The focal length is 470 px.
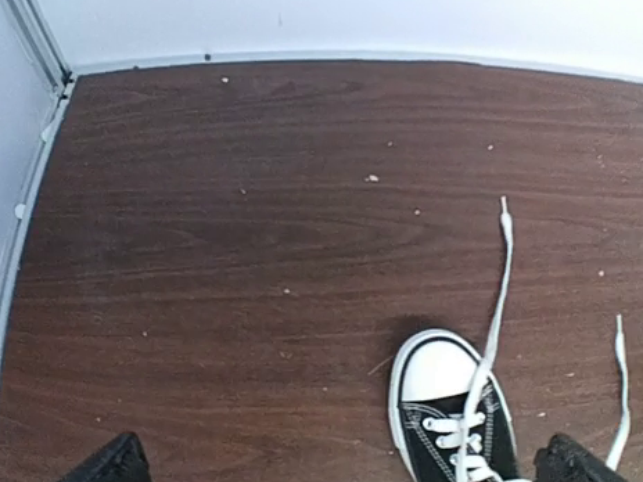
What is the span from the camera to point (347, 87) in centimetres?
51.1

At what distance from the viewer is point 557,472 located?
82 millimetres

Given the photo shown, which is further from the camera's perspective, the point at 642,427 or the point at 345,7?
the point at 345,7

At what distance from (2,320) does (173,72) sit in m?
0.343

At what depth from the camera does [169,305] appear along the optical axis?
0.394 m

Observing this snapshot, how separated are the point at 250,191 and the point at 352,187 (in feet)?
0.327

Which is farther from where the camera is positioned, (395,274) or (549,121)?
(549,121)

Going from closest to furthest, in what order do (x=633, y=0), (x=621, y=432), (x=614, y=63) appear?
(x=621, y=432)
(x=633, y=0)
(x=614, y=63)

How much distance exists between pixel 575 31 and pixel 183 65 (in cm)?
50.1

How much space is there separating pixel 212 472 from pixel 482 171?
1.256 ft

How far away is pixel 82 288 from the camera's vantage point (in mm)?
399

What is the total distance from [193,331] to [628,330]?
40.8cm

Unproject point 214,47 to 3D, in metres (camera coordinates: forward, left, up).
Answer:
(0.539, 0.136, 0.240)

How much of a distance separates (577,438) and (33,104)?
704 millimetres

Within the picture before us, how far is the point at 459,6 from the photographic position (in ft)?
1.579

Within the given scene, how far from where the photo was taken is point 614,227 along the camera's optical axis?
1.420ft

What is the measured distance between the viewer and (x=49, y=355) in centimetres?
36.9

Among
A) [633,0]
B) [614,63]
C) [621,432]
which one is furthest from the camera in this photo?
[614,63]

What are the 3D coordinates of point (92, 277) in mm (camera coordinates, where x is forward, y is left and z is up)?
(405, 216, -36)

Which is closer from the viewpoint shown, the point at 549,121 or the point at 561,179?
the point at 561,179

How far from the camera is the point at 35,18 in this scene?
1.507 ft

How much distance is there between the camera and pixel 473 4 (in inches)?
18.87

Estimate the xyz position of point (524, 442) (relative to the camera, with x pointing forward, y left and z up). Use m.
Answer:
(0.342, -0.168, -0.171)
